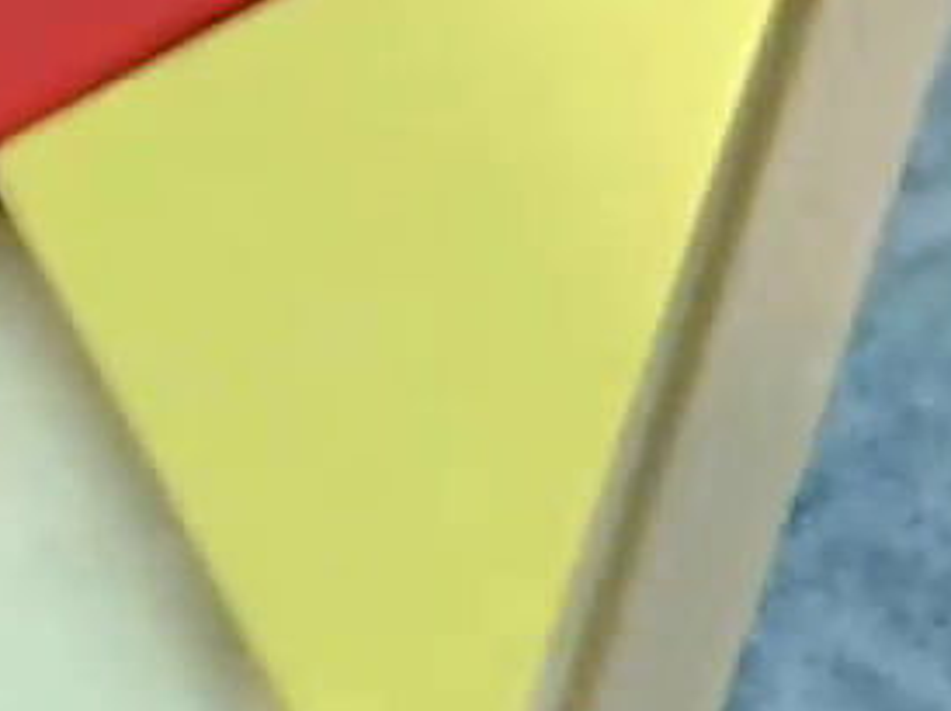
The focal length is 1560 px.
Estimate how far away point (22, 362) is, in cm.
12.1
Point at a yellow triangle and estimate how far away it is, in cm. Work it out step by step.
Location: (359, 247)
Opposite edges: (25, 134), (647, 351)
Apparent size = sqrt((647 - 25)^2 + (351 - 134)^2) = 659 px
True size ≈ 4.7 cm
Depth = focal length * true size / apparent size = 1560 * 4.7 / 659 = 11.1 cm
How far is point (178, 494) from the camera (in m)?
0.116
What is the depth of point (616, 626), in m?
0.122
